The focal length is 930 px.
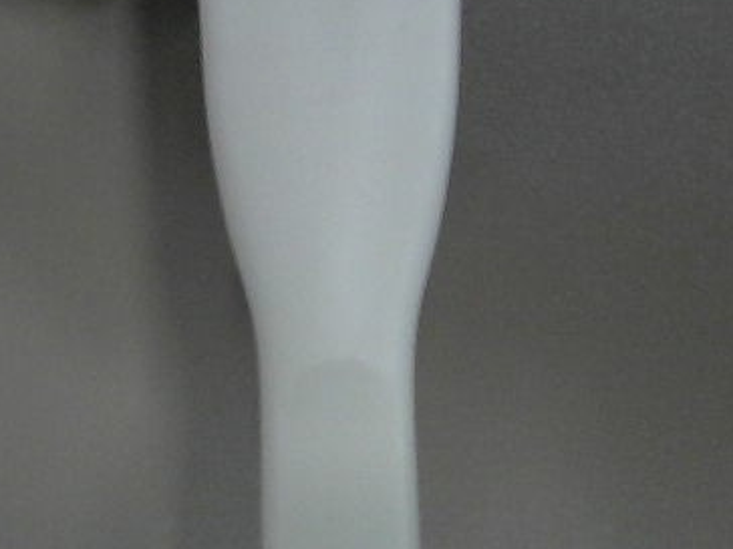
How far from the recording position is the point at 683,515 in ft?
0.709

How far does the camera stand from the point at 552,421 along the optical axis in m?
0.213

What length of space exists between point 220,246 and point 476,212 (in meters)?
0.057

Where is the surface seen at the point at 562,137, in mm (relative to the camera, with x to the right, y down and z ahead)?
(41, -29, 200)

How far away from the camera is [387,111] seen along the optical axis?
124mm

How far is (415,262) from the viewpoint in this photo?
0.130 m

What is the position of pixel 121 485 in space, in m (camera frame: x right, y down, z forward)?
(-0.059, 0.051, 0.220)

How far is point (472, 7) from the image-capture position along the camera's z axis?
19.5 centimetres

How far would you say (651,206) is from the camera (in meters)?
0.202

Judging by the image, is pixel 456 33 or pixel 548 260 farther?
pixel 548 260

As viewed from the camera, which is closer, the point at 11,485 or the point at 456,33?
the point at 456,33

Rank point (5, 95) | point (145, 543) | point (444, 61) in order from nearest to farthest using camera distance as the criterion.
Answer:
point (444, 61) → point (5, 95) → point (145, 543)

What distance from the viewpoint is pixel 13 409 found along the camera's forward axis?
8.58 inches

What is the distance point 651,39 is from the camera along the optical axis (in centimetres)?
19.5

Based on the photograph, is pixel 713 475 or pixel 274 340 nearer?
pixel 274 340

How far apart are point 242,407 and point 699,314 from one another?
101mm

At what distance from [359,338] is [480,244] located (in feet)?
0.277

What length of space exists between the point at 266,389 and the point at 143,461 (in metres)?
0.101

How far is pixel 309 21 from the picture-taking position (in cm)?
12.1

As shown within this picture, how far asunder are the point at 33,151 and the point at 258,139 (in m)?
0.102

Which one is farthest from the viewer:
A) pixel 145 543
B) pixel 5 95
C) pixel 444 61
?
pixel 145 543

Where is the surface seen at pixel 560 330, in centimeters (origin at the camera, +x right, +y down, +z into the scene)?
(4.2, 1.2, 20.9)

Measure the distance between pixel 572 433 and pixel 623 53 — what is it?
8.2cm
